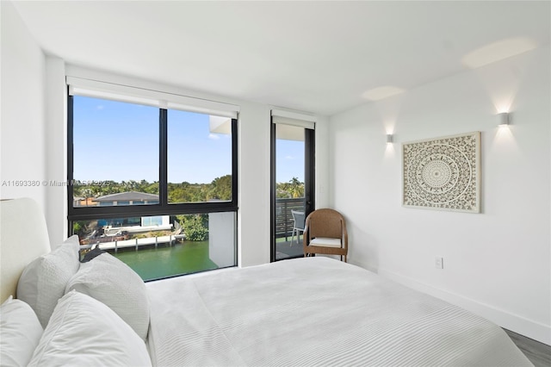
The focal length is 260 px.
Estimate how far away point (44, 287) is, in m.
1.049
